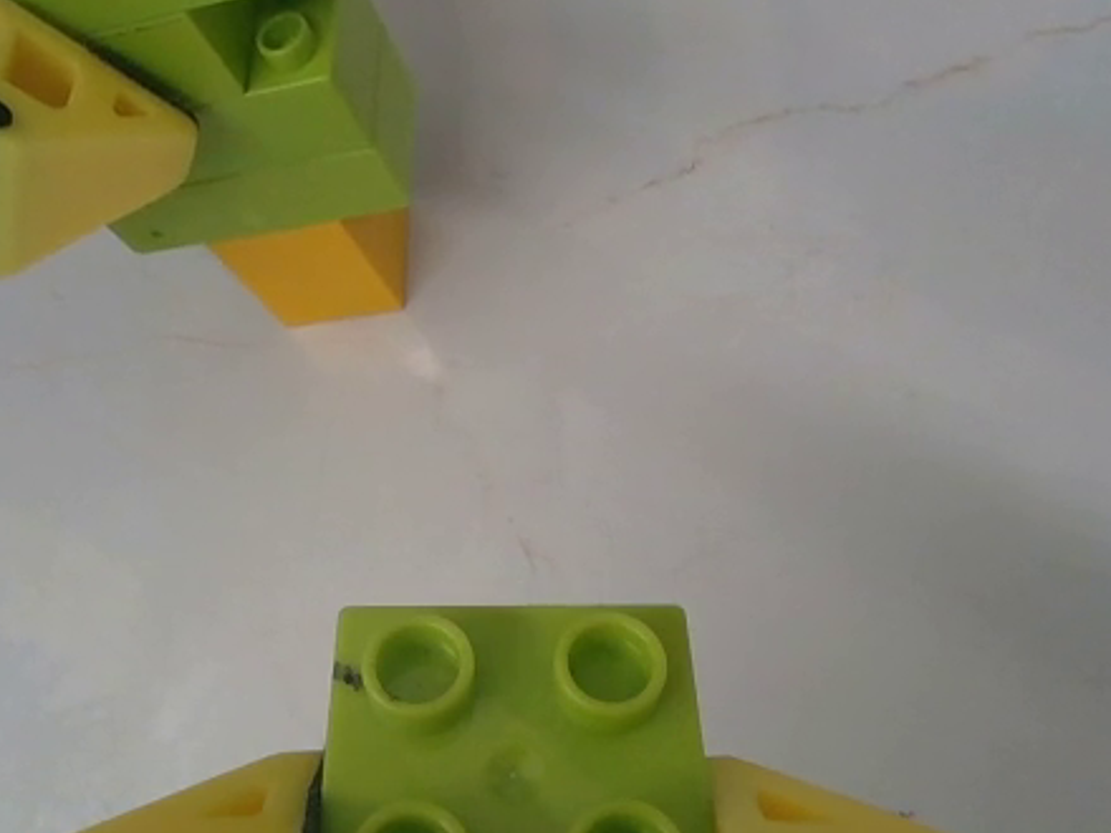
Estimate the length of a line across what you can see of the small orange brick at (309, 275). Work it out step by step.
True size ≈ 3.8 cm
Edges: (245, 287), (406, 259)
Size in pixels = sqrt((406 - 245)^2 + (287 - 259)^2) = 163 px
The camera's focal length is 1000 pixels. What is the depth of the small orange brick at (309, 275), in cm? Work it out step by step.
Distance = focal length * true size / size in pixels = 1000 * 3.8 / 163 = 23.3 cm
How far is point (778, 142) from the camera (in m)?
0.226
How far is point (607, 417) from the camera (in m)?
0.213
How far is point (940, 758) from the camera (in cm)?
17.1
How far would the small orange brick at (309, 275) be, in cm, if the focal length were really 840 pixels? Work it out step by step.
Distance = focal length * true size / size in pixels = 840 * 3.8 / 163 = 19.6 cm
